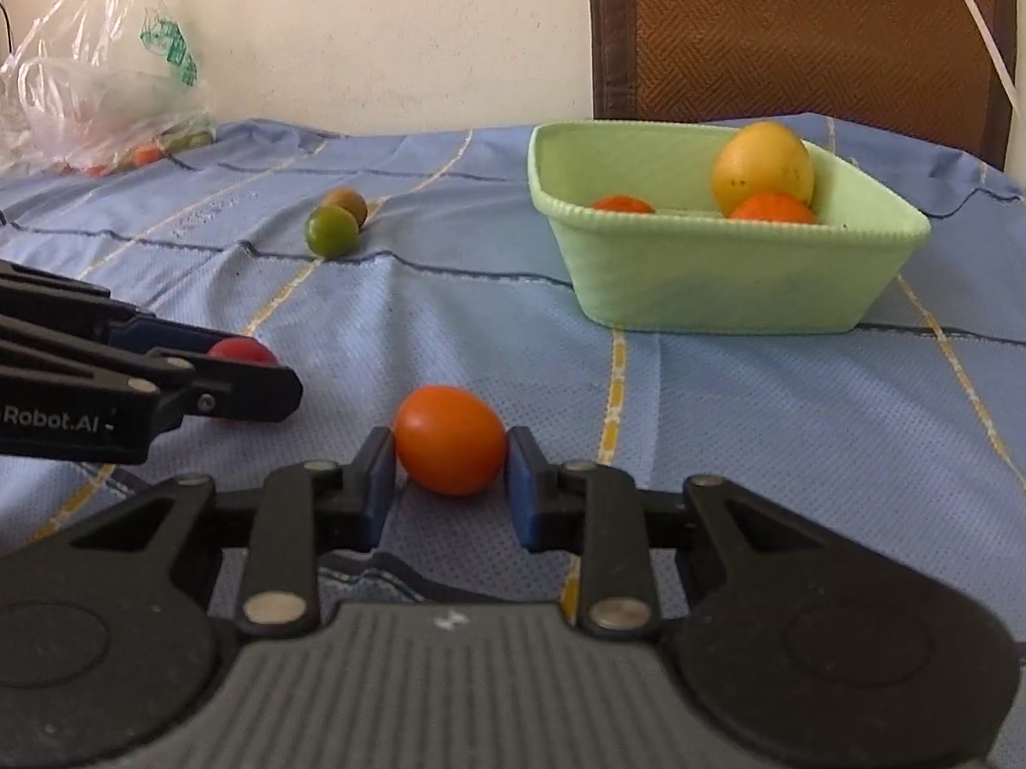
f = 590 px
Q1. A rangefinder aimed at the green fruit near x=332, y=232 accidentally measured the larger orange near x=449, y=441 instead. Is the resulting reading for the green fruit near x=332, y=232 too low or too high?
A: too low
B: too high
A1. A

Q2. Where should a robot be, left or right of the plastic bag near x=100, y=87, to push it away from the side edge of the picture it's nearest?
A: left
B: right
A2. A

